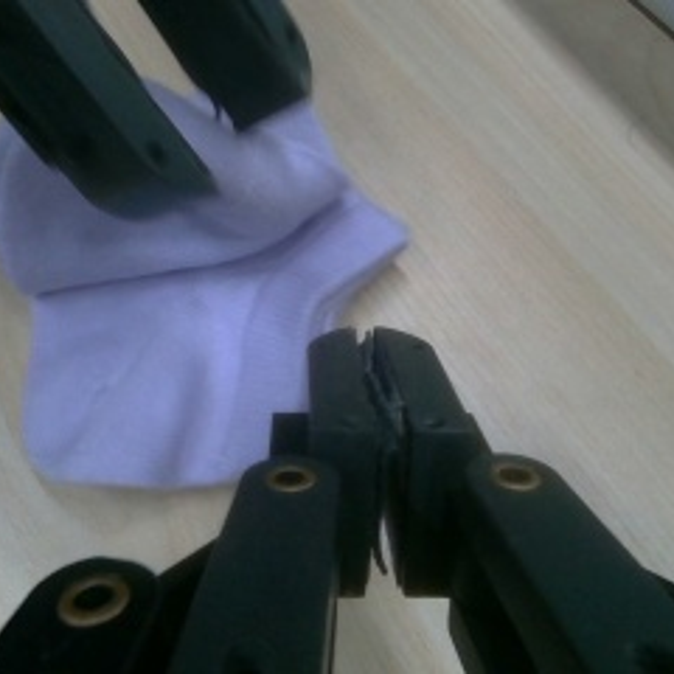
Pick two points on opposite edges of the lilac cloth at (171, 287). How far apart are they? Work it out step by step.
True size ≈ 9.1 cm
Edges: (34, 311), (400, 248)
Size in the image = √((400 - 34)² + (311 - 248)²) = 371 px
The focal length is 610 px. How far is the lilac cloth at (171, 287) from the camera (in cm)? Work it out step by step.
Depth = focal length × true size / size in the image = 610 × 9.1 / 371 = 15.0 cm
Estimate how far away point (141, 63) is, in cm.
19.3
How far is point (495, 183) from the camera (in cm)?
16.5
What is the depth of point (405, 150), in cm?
17.2
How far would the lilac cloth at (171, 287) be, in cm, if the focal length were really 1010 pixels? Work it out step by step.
Depth = focal length × true size / size in the image = 1010 × 9.1 / 371 = 24.8 cm
